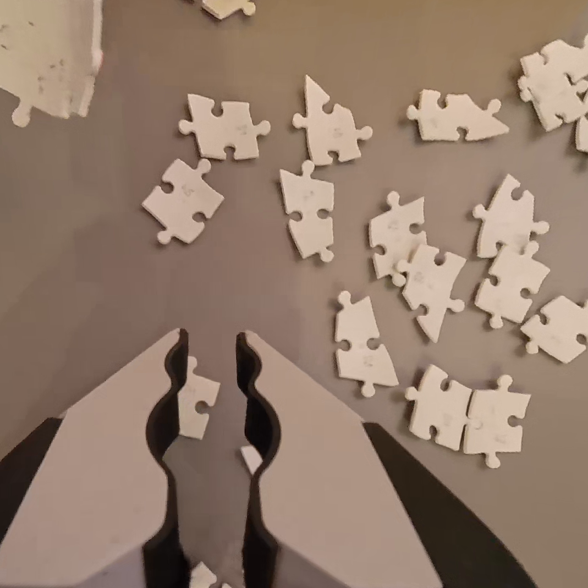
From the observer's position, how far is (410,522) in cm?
7.1

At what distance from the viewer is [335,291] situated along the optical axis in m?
0.21

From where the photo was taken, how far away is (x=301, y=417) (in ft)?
0.31

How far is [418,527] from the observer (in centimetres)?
7.1

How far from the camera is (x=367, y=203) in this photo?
0.22m

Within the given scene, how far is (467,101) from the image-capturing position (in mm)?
248

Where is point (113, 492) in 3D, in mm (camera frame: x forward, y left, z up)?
(67, 31, -35)

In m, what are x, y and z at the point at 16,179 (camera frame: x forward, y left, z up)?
(0.186, 0.120, 0.048)

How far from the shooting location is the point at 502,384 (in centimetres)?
21.0

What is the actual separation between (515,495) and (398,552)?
0.543 ft

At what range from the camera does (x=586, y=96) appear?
0.27m

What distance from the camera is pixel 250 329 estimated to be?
19.3 cm

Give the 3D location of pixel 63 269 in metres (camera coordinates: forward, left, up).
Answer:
(0.180, 0.099, 0.009)
